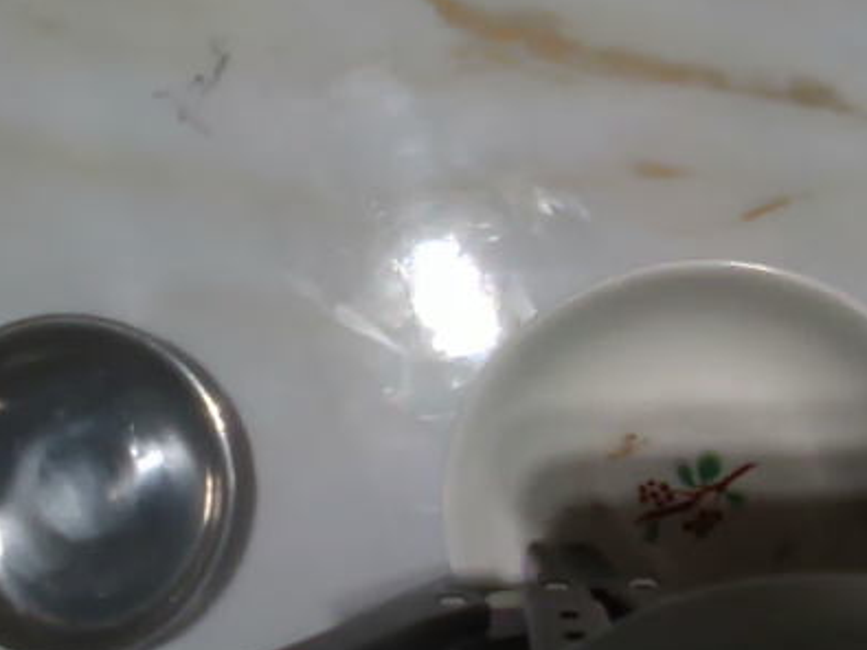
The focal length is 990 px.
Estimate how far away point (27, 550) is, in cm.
23.0
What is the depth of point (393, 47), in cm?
23.3
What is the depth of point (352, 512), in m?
0.228
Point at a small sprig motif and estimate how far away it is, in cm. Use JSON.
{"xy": [690, 501], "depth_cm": 20.8}
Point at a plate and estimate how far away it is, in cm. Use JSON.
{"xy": [710, 427], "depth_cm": 20.7}
